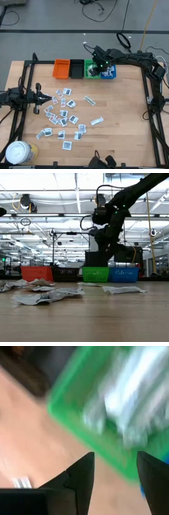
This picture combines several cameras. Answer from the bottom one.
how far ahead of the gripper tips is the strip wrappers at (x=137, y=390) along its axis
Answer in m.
Approximately 0.050m.
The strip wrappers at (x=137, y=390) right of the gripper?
yep
